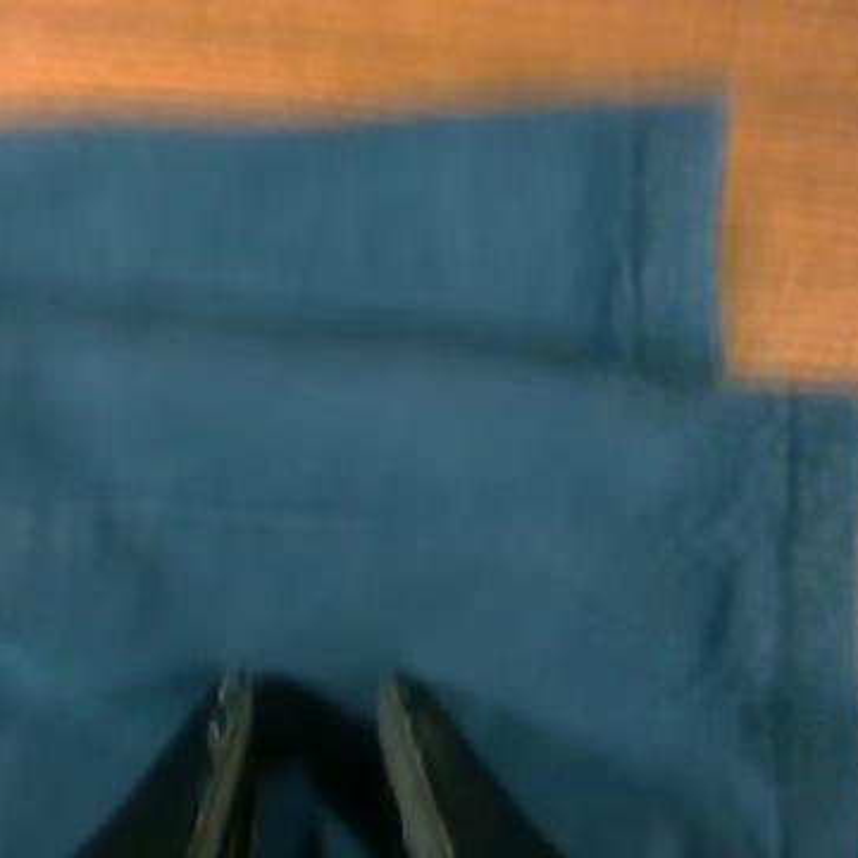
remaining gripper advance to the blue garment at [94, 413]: 3 cm
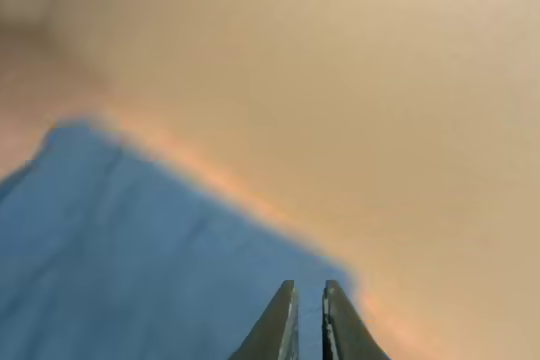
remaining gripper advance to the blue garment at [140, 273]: 6 cm
